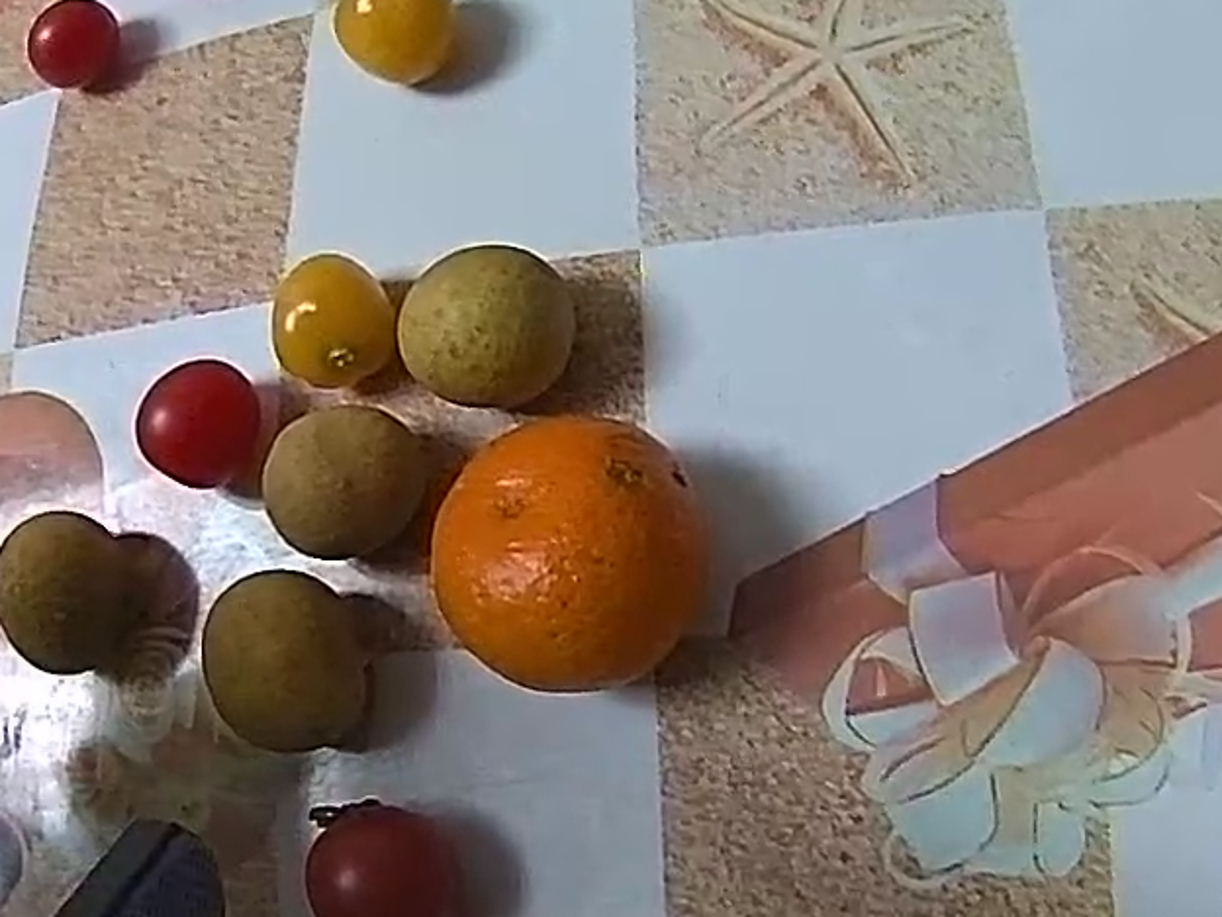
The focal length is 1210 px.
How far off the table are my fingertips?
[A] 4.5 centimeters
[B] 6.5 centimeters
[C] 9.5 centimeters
[A]
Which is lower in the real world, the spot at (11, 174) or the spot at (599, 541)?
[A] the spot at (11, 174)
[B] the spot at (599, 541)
[A]
